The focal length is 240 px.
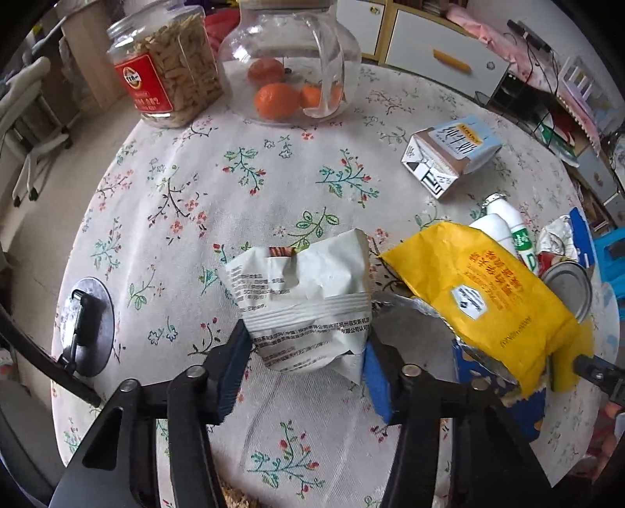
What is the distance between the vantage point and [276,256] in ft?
0.369

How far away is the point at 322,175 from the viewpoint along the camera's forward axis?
0.597ft

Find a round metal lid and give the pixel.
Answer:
[86, 324]

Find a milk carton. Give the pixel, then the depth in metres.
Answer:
(449, 156), 0.149 metres

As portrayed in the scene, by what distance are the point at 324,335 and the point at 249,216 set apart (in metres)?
0.103

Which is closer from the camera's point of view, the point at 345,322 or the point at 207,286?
the point at 345,322

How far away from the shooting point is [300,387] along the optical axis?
129 millimetres

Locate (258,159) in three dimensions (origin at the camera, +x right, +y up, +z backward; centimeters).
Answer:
(-4.0, 8.7, -18.6)

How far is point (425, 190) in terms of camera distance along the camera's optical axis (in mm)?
182

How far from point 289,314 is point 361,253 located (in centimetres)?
4.3

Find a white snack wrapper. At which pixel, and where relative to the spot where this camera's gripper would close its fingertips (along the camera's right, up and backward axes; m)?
[305, 297], offset (0.000, 0.020, 0.026)

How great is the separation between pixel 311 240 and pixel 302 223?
0.047 ft

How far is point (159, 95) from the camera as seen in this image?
0.554 ft

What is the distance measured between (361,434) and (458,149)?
0.226m

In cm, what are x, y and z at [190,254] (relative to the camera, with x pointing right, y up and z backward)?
(-8.2, 0.6, -15.6)

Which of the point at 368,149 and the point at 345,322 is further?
the point at 368,149

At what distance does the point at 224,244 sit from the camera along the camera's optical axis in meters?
0.159

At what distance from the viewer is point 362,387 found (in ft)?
0.428

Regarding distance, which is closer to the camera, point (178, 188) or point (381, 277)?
point (381, 277)

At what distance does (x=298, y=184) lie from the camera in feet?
0.584

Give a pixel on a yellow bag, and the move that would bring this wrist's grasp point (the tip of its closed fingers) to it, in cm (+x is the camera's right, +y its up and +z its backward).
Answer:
(484, 297), offset (9.7, 1.6, 2.8)

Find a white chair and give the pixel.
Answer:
(40, 152)

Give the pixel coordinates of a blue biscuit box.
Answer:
[503, 394]
